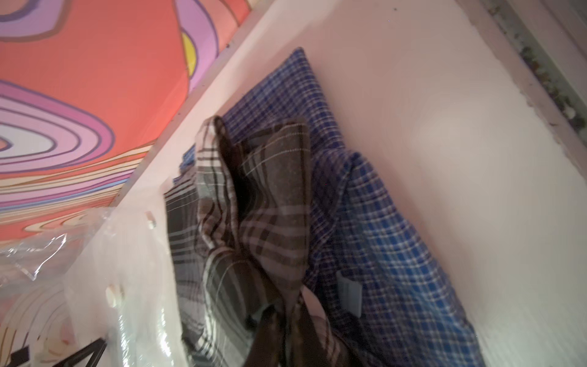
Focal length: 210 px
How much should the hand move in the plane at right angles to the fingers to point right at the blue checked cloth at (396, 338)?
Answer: 6.4 centimetres right and 4.2 centimetres down
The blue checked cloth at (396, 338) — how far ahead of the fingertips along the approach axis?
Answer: 0.8 centimetres
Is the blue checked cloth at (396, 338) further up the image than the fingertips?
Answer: no
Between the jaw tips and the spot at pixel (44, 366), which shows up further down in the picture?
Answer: the spot at pixel (44, 366)
